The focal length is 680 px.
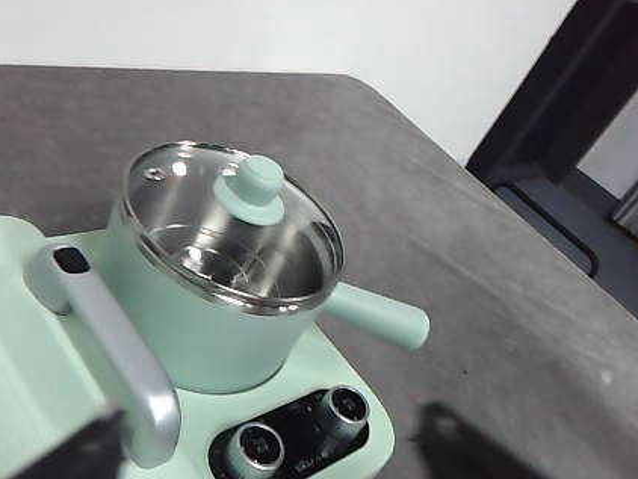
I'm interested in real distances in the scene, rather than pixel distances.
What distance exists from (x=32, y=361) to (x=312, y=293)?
16.7cm

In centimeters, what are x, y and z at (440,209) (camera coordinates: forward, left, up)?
(93.5, -16.2, 4.0)

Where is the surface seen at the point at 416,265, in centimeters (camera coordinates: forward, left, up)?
(79.9, -11.2, -3.0)

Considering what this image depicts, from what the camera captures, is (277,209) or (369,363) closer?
(277,209)

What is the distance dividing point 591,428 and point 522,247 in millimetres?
305

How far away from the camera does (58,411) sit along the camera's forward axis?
1.131 ft

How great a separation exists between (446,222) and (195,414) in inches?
22.01

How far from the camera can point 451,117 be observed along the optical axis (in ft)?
5.099

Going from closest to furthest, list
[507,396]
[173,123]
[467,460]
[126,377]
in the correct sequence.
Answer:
[467,460]
[126,377]
[507,396]
[173,123]

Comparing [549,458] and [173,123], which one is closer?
[549,458]

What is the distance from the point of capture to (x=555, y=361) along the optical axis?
770 mm

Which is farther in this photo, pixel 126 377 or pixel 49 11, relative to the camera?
pixel 49 11

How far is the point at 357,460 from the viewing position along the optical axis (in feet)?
1.488

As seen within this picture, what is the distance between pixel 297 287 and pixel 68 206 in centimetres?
26.5

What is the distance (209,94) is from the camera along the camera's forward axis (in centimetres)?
89.0

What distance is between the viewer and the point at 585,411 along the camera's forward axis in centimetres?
72.4

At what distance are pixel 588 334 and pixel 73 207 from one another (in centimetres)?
61.2

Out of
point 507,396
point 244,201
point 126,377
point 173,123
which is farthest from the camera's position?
point 173,123

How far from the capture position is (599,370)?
79.6cm

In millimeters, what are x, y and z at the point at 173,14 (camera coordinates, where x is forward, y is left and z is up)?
(845, 179, 277)

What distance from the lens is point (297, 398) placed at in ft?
1.552

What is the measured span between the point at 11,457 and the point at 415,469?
1.105 ft

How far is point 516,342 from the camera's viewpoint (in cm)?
76.6
